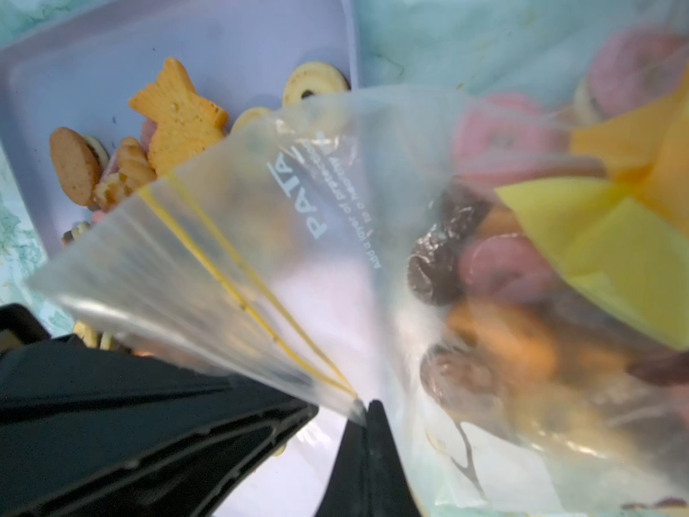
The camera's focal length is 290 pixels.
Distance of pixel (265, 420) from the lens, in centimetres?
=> 9.2 centimetres.
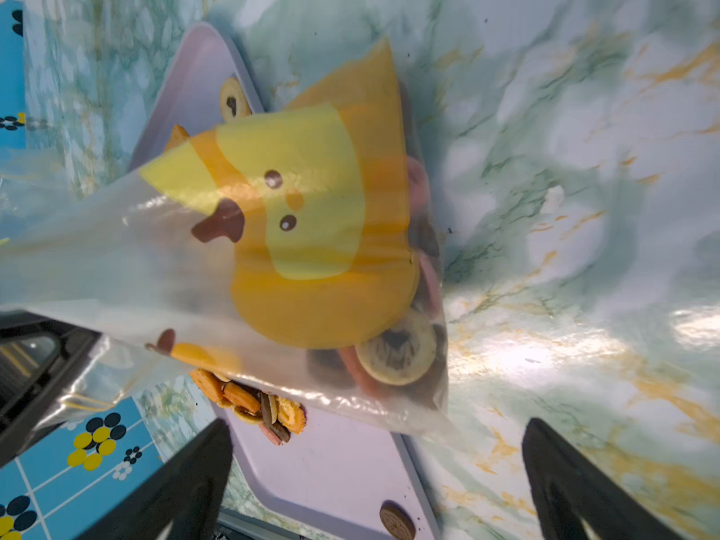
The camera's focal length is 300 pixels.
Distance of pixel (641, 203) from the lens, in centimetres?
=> 10.1 centimetres.
